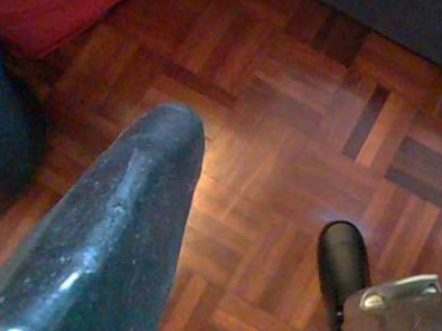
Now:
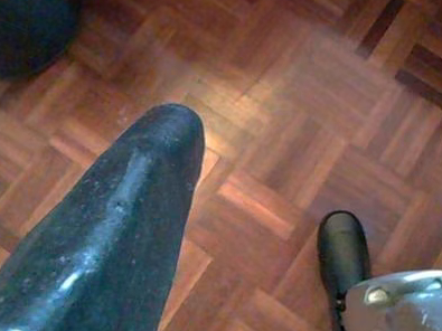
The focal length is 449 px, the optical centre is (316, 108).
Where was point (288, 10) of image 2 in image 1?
[267, 112]
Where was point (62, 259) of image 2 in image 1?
on the gripper
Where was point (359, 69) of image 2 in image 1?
[348, 170]
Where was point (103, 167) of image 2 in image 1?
on the gripper
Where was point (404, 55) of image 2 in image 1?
[393, 149]
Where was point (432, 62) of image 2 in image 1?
[423, 153]
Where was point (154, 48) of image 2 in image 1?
hidden
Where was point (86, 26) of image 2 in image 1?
[53, 150]
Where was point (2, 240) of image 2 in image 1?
out of view
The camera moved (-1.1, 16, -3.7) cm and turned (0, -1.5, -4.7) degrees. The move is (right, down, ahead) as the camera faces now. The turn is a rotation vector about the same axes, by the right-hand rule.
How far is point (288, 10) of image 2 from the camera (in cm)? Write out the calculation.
Match in image 1: (267, 112)
Lens distortion: small
Without the rotation = (267, 112) rotated by (0, 1.5, 4.7) degrees = (279, 108)
Shift in y = 108 − 10 = 98 px
Pixels from centre = 108 − 108 = 0 px
Depth = (focal length × move down − pixels from centre × move ahead) / shift = (449 × 16 − 0 × (-3.7)) / 98 = (7184 − 0) / 98 = 7184 / 98 = 73.3 cm
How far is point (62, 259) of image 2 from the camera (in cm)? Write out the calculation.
Match in image 1: it moves with the camera, so can't triangulate
Depth ≈ 5.5 cm
